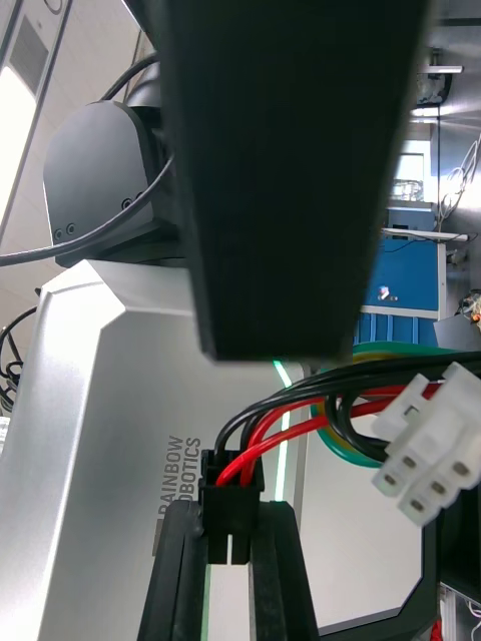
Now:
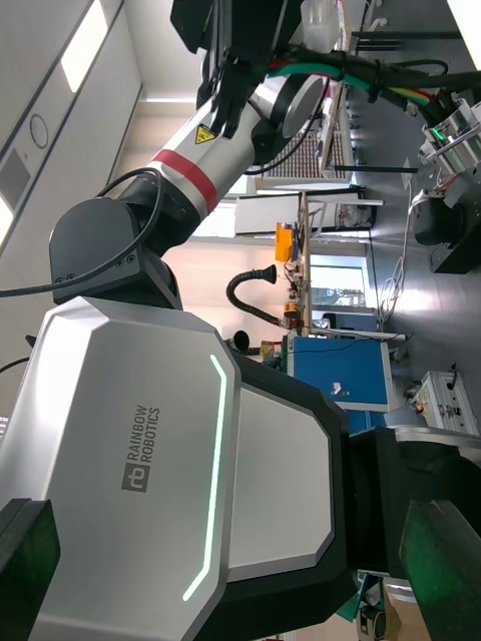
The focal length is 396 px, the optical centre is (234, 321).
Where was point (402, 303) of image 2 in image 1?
[468, 199]
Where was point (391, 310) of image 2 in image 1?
[454, 207]
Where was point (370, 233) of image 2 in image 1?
[439, 111]
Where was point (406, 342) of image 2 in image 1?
[468, 243]
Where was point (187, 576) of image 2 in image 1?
out of view
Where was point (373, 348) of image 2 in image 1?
[428, 250]
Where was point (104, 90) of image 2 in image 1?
out of view
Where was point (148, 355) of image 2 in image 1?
[182, 360]
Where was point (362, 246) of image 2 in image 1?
[427, 128]
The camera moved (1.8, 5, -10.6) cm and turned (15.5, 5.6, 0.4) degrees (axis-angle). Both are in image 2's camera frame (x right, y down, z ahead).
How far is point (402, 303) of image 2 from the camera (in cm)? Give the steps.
Same point in image 1: (468, 199)
Lens distortion: small
Without the rotation = (468, 199) rotated by (-15.5, -5.6, -0.4) degrees = (409, 312)
Disparity in y = 312 − 303 = 9 px, too small to triangulate
Depth by eye ≈ 278.5 cm
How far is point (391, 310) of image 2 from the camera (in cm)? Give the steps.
Same point in image 1: (454, 207)
Lens distortion: small
Without the rotation = (454, 207) rotated by (-15.5, -5.6, -0.4) degrees = (398, 319)
Disparity in y = 319 − 310 = 9 px, too small to triangulate
Depth by eye ≈ 300.9 cm
